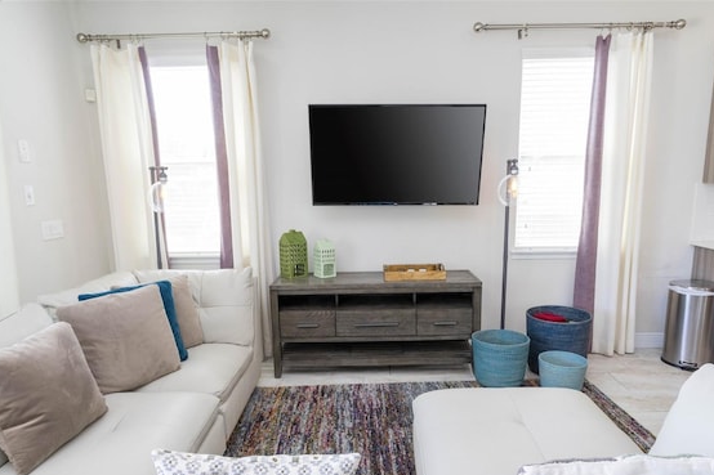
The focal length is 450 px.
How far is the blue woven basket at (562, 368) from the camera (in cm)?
275.6
